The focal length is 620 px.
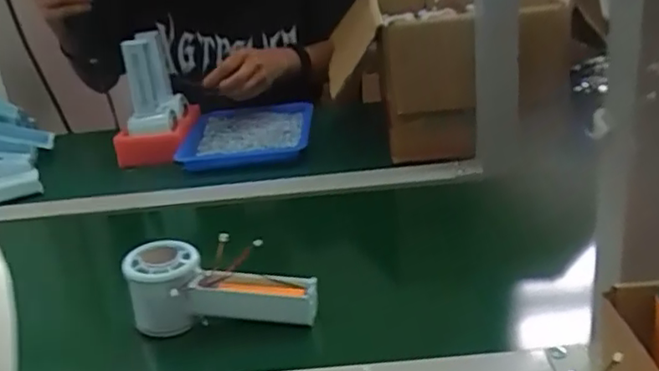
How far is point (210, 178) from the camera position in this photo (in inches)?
31.24

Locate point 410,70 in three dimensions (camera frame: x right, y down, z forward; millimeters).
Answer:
(98, -139, 753)

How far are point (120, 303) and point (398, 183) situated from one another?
433 mm

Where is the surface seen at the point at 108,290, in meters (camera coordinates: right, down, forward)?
(-0.302, 0.143, 0.853)

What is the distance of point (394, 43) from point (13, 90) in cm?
71.8

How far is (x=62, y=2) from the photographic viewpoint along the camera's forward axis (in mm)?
887

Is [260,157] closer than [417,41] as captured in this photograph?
No

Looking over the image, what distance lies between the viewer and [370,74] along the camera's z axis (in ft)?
3.16

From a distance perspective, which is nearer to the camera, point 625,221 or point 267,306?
point 625,221

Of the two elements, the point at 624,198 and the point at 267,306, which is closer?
the point at 624,198

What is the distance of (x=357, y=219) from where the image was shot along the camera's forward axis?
768 mm

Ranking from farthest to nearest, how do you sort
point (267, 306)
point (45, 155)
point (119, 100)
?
point (119, 100) > point (45, 155) > point (267, 306)

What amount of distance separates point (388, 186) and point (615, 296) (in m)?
0.39

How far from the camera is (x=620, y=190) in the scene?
0.36 meters

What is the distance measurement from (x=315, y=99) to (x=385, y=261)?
1.050ft

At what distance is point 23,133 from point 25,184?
0.543 ft

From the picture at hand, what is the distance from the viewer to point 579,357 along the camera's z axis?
1.389ft

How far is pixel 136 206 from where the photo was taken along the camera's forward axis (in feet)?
2.48

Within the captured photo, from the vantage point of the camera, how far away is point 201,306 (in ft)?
1.62

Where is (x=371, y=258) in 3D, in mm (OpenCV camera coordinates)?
(54, 94, 805)

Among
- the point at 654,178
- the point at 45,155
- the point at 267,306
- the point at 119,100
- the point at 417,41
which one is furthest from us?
the point at 119,100

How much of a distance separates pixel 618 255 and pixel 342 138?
555 millimetres

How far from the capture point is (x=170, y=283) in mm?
477
